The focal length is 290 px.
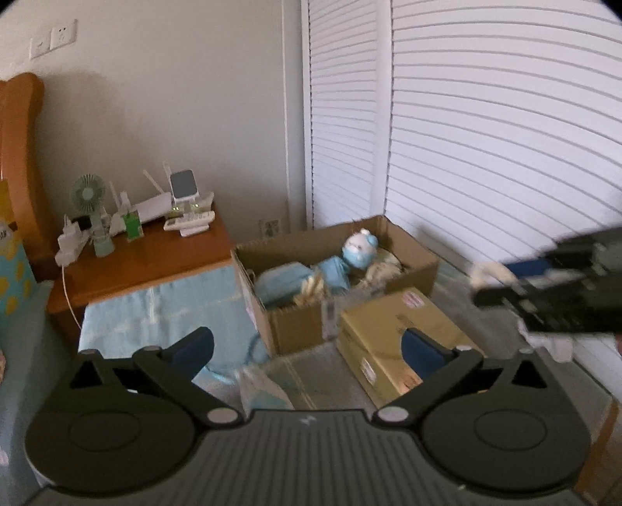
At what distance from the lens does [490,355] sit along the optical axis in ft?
0.895

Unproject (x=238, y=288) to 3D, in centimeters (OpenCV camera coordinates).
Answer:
(-9.7, 3.8, 39.8)

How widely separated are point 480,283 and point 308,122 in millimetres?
823

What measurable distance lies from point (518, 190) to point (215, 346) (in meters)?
0.432

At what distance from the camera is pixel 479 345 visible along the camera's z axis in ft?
0.940

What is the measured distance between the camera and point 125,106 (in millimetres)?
643

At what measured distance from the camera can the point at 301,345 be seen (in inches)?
11.67

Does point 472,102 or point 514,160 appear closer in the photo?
point 514,160

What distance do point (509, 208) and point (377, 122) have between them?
0.311 metres

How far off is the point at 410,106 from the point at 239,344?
46.3 cm

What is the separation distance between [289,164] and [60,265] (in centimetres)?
79.3

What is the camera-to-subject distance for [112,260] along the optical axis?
58.2 cm

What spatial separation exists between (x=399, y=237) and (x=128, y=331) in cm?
39.5

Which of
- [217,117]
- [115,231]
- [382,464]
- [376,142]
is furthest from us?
[217,117]

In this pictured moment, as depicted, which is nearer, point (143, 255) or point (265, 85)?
point (143, 255)

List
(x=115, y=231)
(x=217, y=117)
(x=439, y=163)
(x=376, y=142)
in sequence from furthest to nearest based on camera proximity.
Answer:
(x=217, y=117)
(x=115, y=231)
(x=376, y=142)
(x=439, y=163)

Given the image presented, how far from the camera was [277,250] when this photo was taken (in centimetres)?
38.1

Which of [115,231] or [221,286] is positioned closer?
[221,286]

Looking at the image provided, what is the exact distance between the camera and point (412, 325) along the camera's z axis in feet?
0.818

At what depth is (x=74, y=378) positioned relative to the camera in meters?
0.061

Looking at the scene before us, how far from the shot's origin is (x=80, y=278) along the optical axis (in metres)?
0.518

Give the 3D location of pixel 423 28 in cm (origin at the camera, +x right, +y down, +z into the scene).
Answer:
(19.1, -38.2, 33.1)

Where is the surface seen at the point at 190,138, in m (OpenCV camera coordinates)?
(-0.363, -0.379, 0.789)
